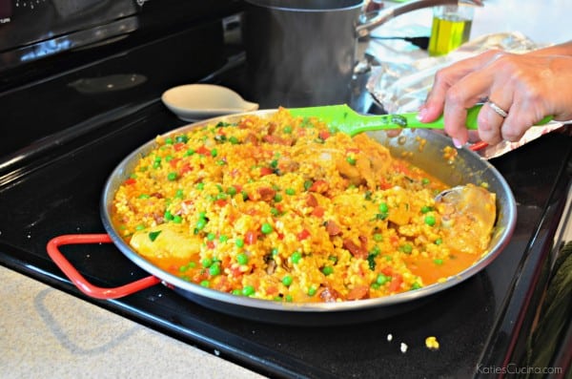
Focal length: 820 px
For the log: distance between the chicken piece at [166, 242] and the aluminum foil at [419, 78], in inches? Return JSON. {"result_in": 18.0}
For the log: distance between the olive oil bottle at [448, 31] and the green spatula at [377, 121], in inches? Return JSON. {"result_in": 15.1}
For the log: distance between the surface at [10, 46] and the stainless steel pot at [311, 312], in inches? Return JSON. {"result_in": 16.2}
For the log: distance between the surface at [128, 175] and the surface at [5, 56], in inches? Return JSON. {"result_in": 6.6}
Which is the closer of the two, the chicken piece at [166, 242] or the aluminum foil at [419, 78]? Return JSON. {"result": "chicken piece"}
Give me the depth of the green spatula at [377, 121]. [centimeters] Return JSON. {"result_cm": 85.1}
